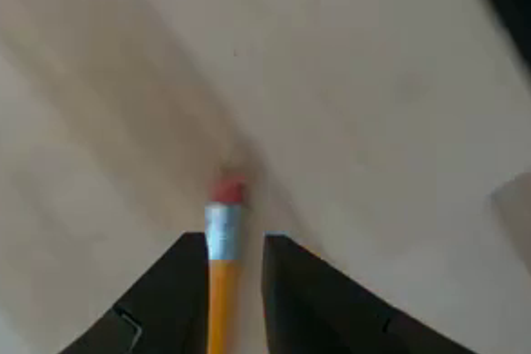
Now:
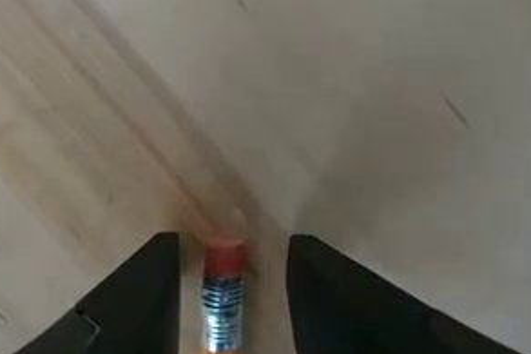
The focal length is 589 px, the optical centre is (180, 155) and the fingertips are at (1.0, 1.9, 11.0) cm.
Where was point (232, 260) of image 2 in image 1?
[230, 194]
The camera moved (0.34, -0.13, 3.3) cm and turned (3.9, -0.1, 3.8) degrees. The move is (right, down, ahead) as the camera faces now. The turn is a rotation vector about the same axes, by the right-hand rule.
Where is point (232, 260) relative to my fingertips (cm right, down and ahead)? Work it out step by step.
In image 1: (230, 194)
Lens distortion: small
Without the rotation = (230, 194) rotated by (-3.9, 0.1, -3.8) degrees = (235, 231)
Parallax in y = 231 - 260 = -29 px
Pixels from centre = 231 - 155 = 76 px
Depth = (focal length * move down - pixels from centre * move ahead) / parallax = (589 * (-0.13) - 76 * 3.3) / (-29) = (-76.57 - 250.8) / (-29) = -327.37 / (-29) = 11.3 cm
Right of the camera = (x - centre x) * depth / focal length = (232 - 180) * 11.3 / 589 = 1.0 cm
Down from the camera = (y - centre y) * depth / focal length = (260 - 155) * 11.3 / 589 = 2.0 cm
From the fingertips = (right, down, depth) - fingertips = (1.0, 2.0, 11.3) - (1.0, 1.9, 11.0) = (0.0, 0.1, 0.3) cm
Is that point where the fingertips would close? yes
